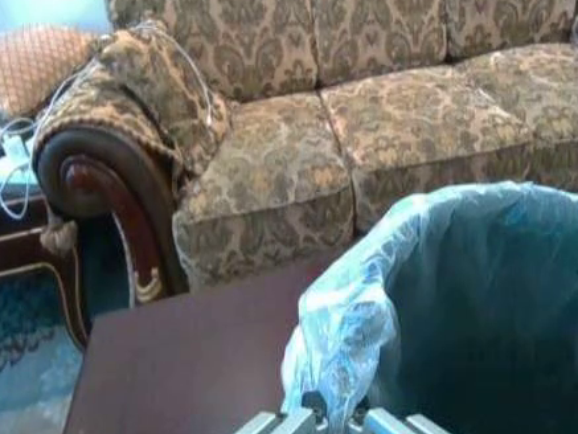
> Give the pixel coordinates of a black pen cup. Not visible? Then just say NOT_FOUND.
NOT_FOUND
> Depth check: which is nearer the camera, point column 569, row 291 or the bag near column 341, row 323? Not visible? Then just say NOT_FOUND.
bag near column 341, row 323
